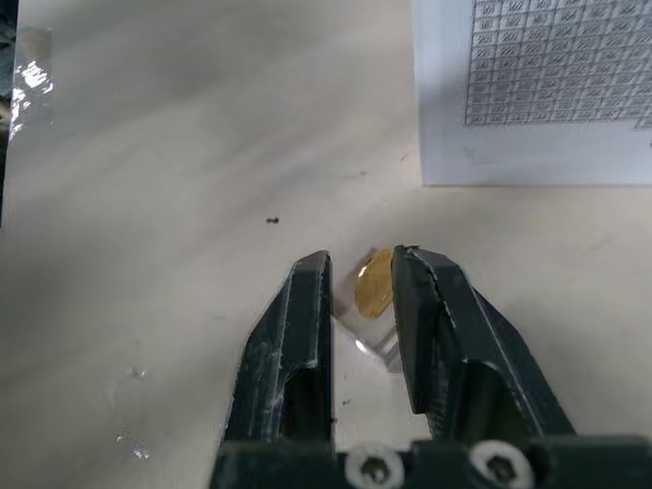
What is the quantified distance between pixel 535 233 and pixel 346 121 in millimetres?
102

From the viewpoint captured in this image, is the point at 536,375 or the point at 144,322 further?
the point at 144,322

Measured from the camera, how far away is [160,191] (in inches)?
8.17

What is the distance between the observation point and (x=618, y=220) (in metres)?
0.149

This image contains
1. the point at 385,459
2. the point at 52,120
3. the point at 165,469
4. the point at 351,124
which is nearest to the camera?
the point at 385,459

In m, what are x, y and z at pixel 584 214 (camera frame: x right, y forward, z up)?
(0.102, 0.153, 0.011)

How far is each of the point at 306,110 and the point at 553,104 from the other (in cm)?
11.9

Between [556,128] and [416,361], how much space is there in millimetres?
111

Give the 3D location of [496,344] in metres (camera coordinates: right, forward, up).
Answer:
(0.028, 0.064, -0.016)

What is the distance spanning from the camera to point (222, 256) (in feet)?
0.579

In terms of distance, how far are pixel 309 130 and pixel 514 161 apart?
0.098 m

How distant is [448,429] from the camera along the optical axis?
0.068 meters

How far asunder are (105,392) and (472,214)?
0.162 metres

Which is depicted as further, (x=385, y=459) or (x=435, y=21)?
(x=435, y=21)

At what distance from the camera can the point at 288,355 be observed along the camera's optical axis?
6.4 centimetres

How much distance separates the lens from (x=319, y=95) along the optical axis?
0.710ft

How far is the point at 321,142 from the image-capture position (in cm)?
19.9

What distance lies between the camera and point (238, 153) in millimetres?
208

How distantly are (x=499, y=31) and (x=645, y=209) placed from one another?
0.091m

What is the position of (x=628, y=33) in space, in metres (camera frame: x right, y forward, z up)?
(0.086, 0.111, 0.059)

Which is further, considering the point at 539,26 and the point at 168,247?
the point at 168,247

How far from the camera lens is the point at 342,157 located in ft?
0.629

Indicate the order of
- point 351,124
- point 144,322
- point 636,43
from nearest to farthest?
point 636,43 → point 144,322 → point 351,124
